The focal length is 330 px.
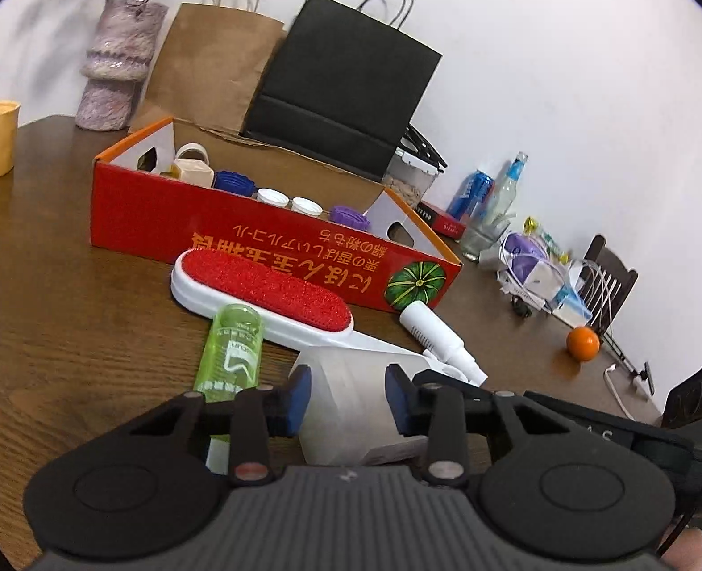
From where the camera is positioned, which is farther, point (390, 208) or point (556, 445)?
point (390, 208)

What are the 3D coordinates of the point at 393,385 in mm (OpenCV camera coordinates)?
(16, 37, 120)

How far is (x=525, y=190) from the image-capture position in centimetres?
79.5

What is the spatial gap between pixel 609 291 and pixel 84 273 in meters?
1.444

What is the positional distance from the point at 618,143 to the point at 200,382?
1.227 metres

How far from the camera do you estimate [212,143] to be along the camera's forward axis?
38.6 cm

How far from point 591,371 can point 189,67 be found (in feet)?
2.888

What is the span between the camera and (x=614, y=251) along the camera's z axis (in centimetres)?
101.0

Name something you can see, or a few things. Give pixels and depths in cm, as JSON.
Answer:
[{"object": "red cardboard box", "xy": [245, 226], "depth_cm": 23.2}, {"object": "green bottle", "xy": [231, 347], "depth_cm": 16.5}, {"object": "translucent white box", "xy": [352, 409], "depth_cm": 13.6}, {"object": "red lint brush", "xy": [267, 289], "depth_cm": 21.8}, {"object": "white spray bottle", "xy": [434, 336], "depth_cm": 28.4}]

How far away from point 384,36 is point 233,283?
1.615 feet

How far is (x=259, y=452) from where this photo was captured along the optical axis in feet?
0.216

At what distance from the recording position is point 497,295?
0.535m

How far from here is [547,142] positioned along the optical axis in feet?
2.353

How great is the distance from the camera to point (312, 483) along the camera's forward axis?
0.055 m

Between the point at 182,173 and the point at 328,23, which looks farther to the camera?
the point at 328,23

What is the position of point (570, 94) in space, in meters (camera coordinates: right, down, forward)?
(0.586, -0.517, 0.639)

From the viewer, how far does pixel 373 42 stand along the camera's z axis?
0.443 m

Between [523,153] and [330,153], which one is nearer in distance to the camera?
[330,153]
